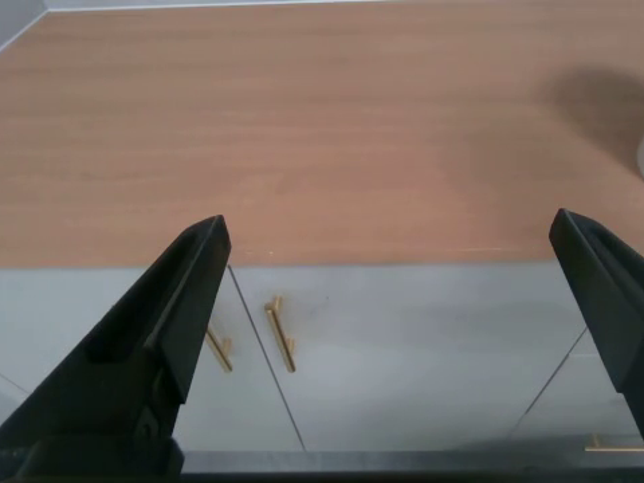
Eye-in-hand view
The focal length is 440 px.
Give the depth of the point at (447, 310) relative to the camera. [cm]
48.0 centimetres
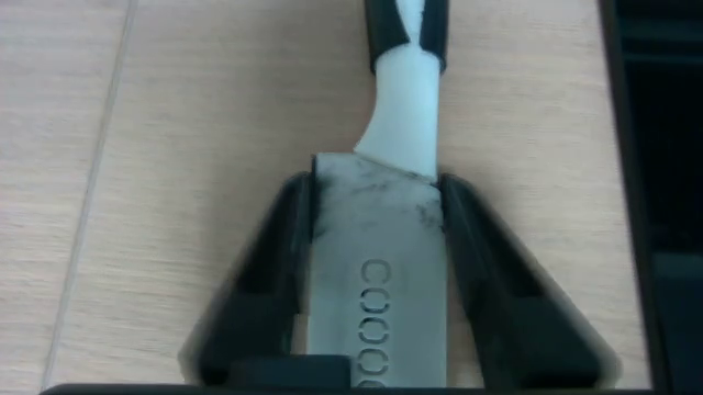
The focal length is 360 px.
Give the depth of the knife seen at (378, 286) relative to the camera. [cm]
11.4 centimetres
